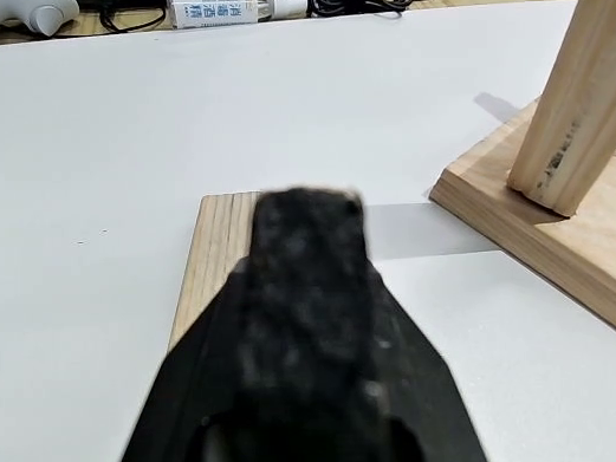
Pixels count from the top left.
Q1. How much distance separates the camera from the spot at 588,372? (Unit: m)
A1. Looks like 0.167 m.

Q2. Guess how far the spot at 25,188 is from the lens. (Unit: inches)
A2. It's 8.3 in away.

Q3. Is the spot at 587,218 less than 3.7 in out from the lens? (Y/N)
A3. N

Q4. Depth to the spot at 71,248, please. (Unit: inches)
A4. The camera is 7.4 in from the spot at 71,248.

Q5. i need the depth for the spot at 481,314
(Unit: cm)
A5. Depth: 18.2 cm.

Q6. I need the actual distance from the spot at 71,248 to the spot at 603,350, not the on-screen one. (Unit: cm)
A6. Around 27.4 cm, point to point.

